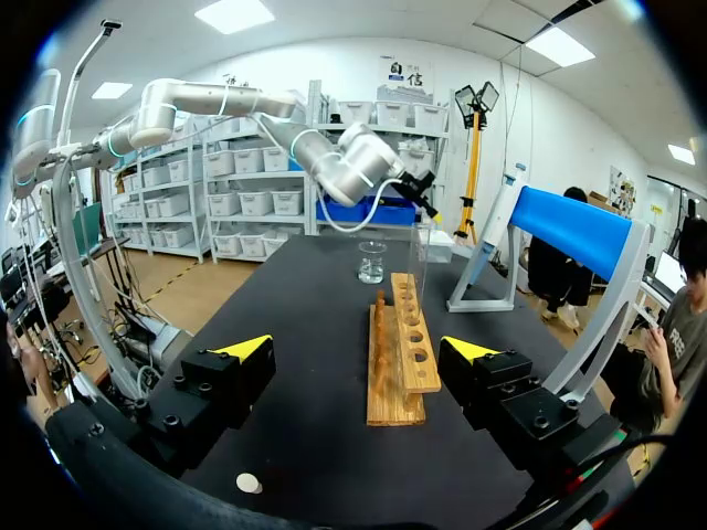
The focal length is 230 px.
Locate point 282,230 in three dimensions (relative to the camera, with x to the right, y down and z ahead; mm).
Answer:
(-795, -301, 2352)

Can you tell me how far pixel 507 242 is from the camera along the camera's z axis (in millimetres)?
2421

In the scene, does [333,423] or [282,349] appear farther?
[282,349]

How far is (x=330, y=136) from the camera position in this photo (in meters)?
2.066

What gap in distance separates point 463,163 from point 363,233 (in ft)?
4.326

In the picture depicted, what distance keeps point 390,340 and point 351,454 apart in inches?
6.06

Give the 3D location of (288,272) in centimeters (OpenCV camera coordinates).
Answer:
(-17.8, 3.4, 58.4)

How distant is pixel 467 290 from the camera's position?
0.518 metres

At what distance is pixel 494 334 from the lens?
1.199ft

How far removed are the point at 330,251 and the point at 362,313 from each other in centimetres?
33.0

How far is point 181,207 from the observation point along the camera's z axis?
2.343 meters

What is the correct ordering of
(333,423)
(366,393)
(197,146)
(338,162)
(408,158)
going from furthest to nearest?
(197,146) → (408,158) → (338,162) → (366,393) → (333,423)

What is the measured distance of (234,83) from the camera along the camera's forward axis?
195.6 cm

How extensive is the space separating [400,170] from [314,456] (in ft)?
2.118

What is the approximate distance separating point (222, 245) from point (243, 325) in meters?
2.194

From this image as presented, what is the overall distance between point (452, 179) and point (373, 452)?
2.511m

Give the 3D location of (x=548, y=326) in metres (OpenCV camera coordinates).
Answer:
(1.645, 0.584, 1.451)

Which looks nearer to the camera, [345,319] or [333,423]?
[333,423]

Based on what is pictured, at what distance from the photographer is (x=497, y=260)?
8.237 ft

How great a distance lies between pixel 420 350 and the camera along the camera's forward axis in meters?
0.231

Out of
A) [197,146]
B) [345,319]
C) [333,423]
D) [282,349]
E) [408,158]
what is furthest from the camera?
[197,146]

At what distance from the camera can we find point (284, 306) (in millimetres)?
442
